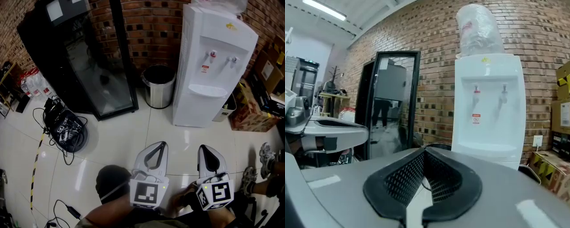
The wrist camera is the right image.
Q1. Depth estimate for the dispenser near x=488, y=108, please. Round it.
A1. Roughly 0.38 meters.

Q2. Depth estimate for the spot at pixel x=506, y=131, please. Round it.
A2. Roughly 0.34 meters.

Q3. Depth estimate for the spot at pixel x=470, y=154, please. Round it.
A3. Roughly 0.38 meters.

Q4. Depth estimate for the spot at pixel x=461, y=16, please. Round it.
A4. Roughly 0.43 meters.

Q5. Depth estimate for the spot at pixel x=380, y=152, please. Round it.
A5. Roughly 0.71 meters.

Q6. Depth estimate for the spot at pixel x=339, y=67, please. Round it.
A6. Roughly 2.42 meters.

